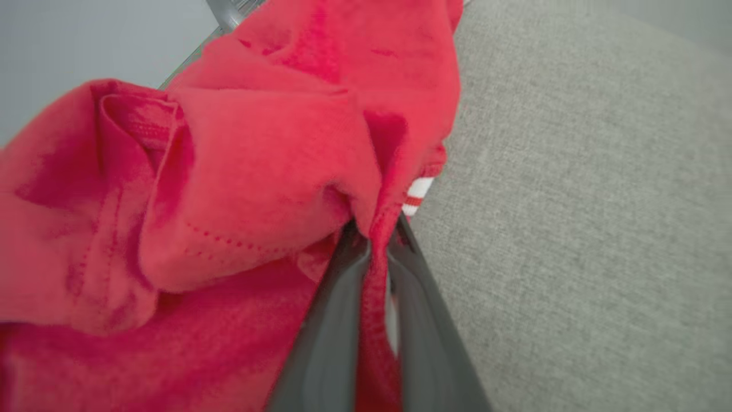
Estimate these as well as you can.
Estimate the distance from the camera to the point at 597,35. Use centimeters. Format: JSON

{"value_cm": 16.0}

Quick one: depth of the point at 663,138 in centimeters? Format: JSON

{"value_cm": 12.5}

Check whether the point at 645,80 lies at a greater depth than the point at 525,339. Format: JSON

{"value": true}

